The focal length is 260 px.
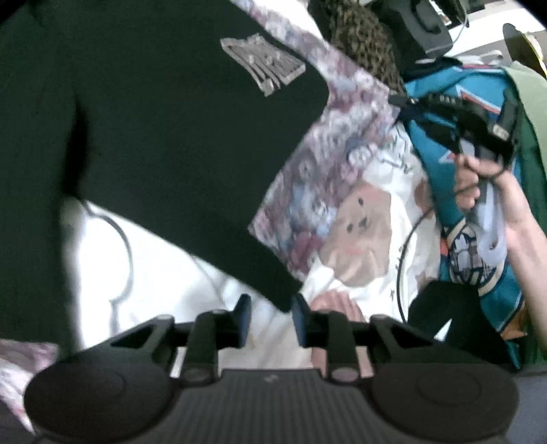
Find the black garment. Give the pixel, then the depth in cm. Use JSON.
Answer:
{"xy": [154, 130], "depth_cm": 14.6}

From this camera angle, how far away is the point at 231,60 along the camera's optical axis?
19.8 centimetres

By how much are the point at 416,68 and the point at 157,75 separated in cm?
59.7

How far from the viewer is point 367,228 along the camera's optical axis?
11.76 inches

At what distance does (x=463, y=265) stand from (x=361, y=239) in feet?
1.372

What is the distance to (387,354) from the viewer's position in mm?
69

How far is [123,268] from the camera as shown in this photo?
13.6 centimetres

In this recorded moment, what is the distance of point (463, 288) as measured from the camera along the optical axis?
41.7cm

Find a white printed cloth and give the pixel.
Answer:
[144, 273]

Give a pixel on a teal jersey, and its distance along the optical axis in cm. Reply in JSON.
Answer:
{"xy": [441, 85], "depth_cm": 38.7}

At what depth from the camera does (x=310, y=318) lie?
0.103 metres

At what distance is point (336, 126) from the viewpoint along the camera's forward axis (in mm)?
281

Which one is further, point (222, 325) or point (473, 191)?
point (473, 191)

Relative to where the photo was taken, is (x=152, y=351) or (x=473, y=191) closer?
(x=152, y=351)

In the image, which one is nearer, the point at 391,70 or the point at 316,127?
the point at 316,127

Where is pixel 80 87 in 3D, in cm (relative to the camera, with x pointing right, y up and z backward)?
(-13.8, 10.8, -11.6)

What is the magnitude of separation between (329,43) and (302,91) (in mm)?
183

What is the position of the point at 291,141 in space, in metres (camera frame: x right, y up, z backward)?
(0.018, 0.092, -0.229)

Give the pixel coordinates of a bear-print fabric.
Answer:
[328,161]

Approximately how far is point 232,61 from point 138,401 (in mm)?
261

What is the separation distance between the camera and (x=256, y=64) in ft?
0.728
